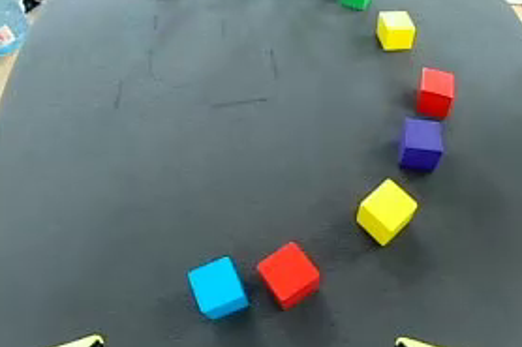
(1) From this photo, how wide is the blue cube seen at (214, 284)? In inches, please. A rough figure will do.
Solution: 1 inch wide.
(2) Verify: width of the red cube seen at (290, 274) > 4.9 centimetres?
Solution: No.
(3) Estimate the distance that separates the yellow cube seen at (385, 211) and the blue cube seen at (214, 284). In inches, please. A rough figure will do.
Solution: I'd say 5 inches.
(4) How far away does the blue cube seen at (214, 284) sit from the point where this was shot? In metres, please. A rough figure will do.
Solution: Roughly 0.26 metres.
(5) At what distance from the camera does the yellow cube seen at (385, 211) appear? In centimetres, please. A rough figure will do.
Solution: 26 centimetres.
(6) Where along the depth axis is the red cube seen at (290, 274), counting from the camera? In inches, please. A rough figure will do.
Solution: 10 inches.
